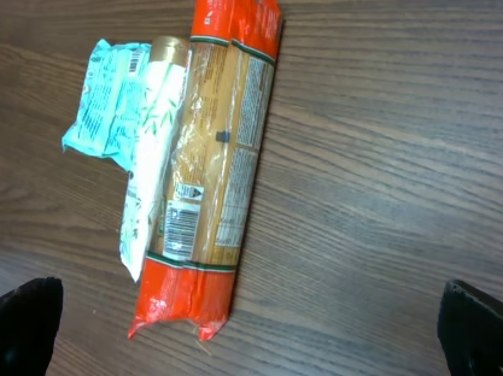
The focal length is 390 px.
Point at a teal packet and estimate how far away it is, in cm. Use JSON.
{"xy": [99, 135], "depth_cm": 37.9}
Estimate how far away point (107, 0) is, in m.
0.45
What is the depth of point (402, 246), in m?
0.30
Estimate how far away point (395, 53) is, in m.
0.32
